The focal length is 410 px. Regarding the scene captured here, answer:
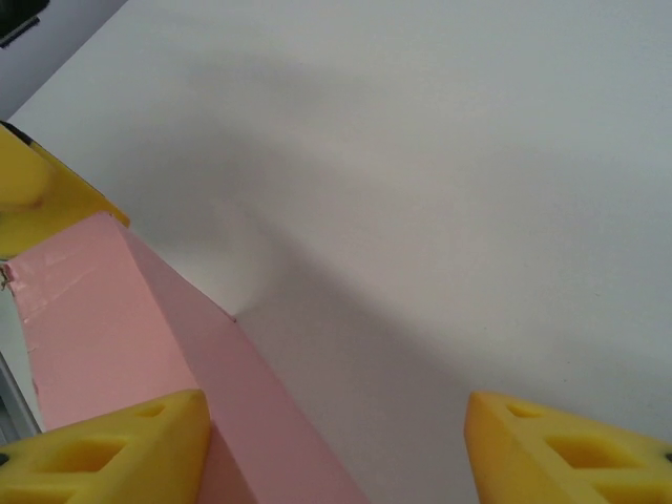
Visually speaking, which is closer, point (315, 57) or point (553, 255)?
point (553, 255)

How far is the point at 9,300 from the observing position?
1.032 feet

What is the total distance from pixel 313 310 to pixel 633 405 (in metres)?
0.139

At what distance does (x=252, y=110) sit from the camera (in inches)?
12.51

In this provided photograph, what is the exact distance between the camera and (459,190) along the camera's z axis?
215mm

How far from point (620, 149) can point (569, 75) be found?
0.058 metres

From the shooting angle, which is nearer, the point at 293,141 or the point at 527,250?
the point at 527,250

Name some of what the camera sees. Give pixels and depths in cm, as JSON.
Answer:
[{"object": "box", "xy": [117, 336], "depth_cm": 12.2}]

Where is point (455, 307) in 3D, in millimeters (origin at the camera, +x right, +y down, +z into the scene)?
(53, 25, 187)

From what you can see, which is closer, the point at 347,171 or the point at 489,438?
the point at 489,438

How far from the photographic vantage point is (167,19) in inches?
18.26

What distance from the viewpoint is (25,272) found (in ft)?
0.478

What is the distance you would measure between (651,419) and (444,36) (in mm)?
249

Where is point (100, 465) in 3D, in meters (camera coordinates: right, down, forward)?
(-0.042, 0.038, 0.071)

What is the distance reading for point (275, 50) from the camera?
34.8 cm

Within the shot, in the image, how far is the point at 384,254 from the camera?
213 millimetres

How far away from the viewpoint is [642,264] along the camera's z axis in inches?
6.58

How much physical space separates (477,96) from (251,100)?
0.175m
